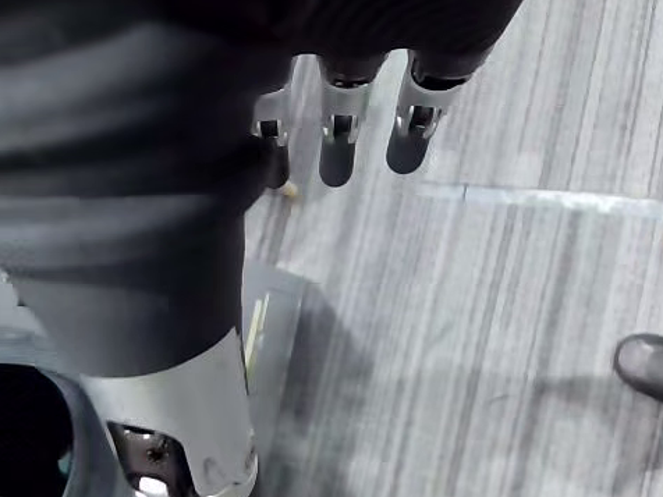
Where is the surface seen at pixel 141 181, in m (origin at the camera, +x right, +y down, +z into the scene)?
(-0.022, -0.008, 0.048)

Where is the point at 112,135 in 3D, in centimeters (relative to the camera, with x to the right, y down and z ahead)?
(-2.4, -1.2, 4.4)

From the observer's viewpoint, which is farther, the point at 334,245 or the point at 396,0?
the point at 334,245

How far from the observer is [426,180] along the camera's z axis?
66.2 centimetres

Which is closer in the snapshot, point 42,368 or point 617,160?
point 42,368

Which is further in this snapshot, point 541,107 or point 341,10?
point 541,107

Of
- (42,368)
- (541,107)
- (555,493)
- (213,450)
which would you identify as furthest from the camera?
(541,107)

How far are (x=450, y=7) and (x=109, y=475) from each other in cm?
45.0

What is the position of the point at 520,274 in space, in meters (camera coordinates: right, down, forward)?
(0.247, 0.036, 0.582)

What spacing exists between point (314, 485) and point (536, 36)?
28.72 inches

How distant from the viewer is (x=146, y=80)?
43 mm

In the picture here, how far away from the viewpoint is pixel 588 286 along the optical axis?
0.55 m

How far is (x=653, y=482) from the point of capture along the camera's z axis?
479 millimetres

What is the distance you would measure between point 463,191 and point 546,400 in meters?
0.30

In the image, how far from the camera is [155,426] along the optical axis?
5.7 centimetres

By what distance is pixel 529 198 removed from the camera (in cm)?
60.2

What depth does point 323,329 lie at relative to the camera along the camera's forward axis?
663 mm

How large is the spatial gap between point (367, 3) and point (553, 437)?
584 millimetres

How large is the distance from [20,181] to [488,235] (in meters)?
0.62

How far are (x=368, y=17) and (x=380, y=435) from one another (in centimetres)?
59.9

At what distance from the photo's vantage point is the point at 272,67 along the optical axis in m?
0.06

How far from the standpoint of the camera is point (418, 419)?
1.893 feet

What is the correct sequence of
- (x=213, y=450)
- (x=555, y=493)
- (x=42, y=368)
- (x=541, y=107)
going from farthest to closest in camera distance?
(x=541, y=107)
(x=555, y=493)
(x=42, y=368)
(x=213, y=450)
